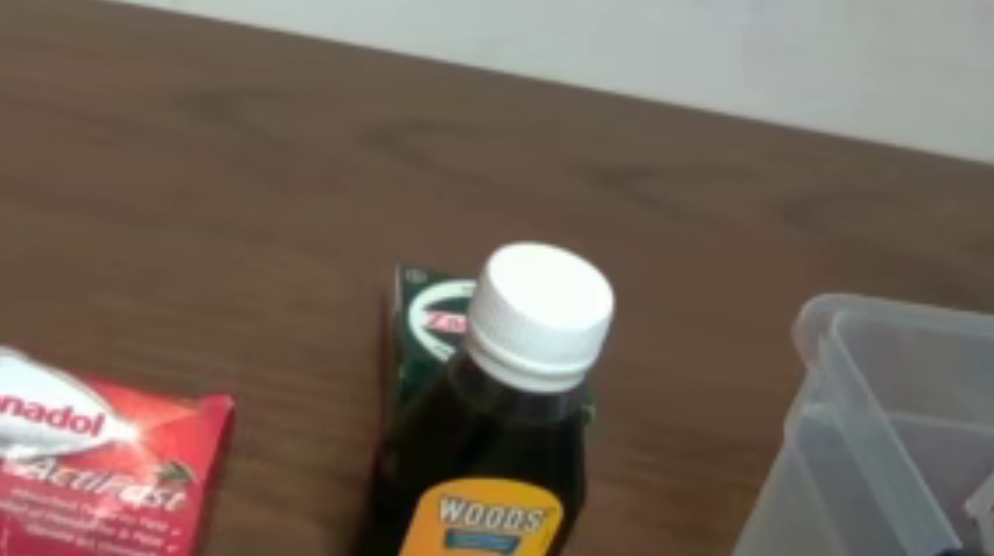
Q: Which item is narrower across in real life, the dark bottle or the white cap at <540, 305>?
A. the white cap
B. the dark bottle
A: A
Q: On screen, is the dark bottle positioned down or up compared with the white cap at <540, 305>?
A. down
B. up
A: A
